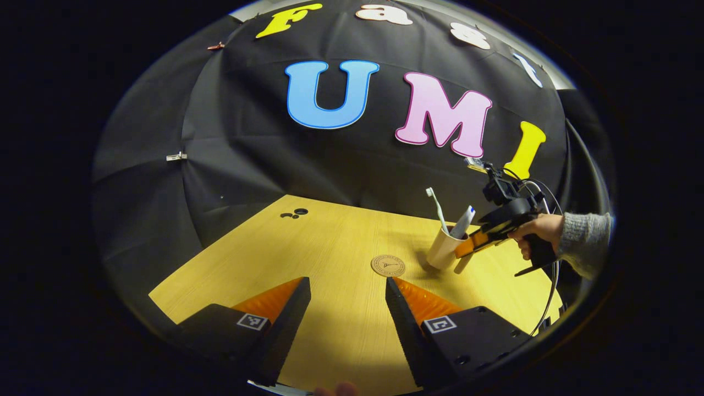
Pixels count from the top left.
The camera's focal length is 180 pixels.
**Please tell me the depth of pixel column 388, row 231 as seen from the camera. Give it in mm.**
Pixel column 388, row 231 sits about 617 millimetres away.

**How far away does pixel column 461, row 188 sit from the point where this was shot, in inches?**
25.5 inches, roughly.

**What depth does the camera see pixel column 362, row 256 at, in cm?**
Close to 47.0 centimetres.

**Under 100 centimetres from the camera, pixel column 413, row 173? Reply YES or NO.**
YES.

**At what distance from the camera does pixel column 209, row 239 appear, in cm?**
About 64.6 centimetres from the camera.

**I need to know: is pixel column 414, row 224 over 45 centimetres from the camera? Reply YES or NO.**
YES.

